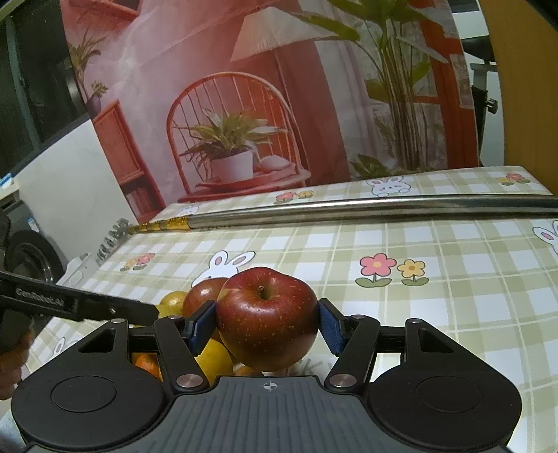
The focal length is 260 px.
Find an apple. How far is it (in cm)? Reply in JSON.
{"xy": [267, 310], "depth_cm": 12.0}
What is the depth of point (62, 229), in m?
1.227
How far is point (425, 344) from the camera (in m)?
0.074
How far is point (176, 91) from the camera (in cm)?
64.9
